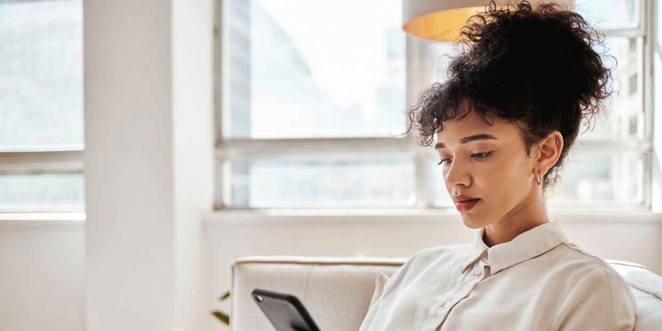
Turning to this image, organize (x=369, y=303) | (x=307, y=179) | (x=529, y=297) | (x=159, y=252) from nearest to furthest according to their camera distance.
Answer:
(x=529, y=297)
(x=369, y=303)
(x=159, y=252)
(x=307, y=179)

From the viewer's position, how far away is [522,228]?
1006mm

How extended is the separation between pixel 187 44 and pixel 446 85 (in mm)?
1803

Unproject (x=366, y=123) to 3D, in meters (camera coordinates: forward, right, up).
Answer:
(2.77, 0.19, 0.22)

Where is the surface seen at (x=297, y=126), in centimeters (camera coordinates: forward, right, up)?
(282, -18, 21)

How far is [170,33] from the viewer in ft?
7.72

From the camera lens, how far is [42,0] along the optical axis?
116 inches

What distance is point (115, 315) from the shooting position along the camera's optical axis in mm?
2385

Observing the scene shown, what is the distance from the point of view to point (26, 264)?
278cm

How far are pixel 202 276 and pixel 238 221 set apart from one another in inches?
13.0

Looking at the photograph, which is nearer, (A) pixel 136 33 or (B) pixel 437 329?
(B) pixel 437 329

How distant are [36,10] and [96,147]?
1.12 meters

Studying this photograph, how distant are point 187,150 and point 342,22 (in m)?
1.06

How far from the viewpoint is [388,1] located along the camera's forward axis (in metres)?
2.76

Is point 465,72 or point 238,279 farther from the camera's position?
point 238,279

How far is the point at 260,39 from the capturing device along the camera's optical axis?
285 cm

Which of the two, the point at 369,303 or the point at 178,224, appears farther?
the point at 178,224

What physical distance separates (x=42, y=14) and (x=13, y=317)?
166 centimetres

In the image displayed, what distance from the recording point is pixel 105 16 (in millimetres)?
2404

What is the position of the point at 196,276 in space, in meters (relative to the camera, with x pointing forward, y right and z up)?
(2.58, -0.66, -0.54)

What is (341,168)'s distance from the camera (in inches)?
109

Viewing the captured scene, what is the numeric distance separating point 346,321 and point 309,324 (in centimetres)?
57

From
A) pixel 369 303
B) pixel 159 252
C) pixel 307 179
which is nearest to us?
pixel 369 303
